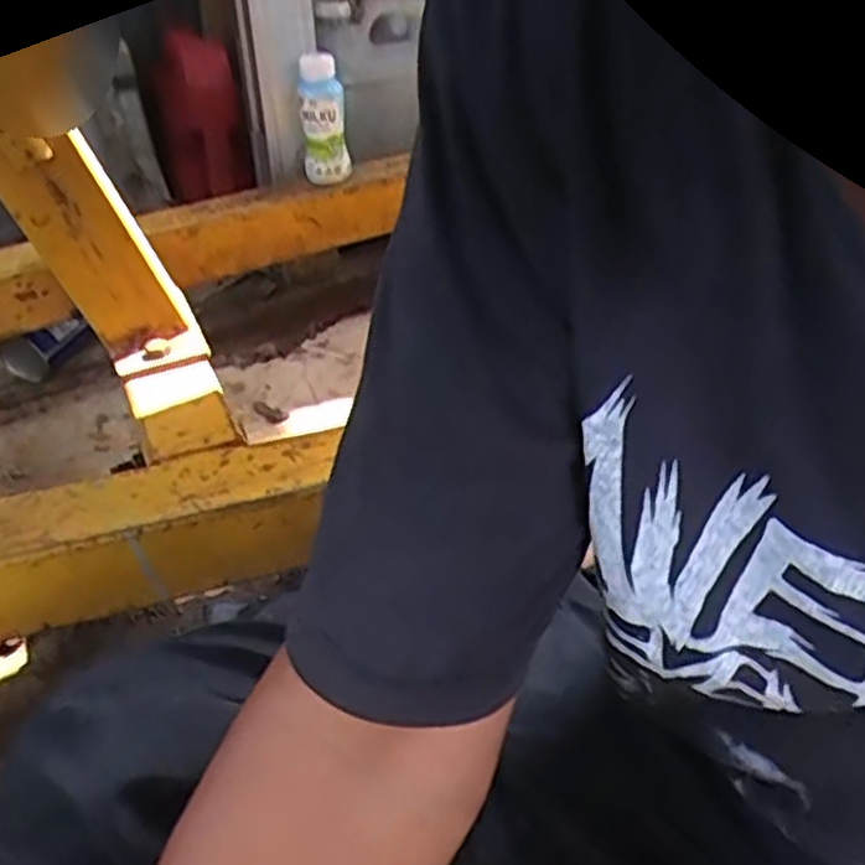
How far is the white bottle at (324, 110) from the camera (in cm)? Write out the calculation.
Endpoints: (318, 51), (330, 185)
Actual size ~ 15.8 cm
Size in pixels = sqrt((330 - 318)**2 + (185 - 51)**2) = 135 px
Focal length ~ 880 px
Depth = focal length * actual size / size in pixels = 880 * 15.8 / 135 = 103.0 cm
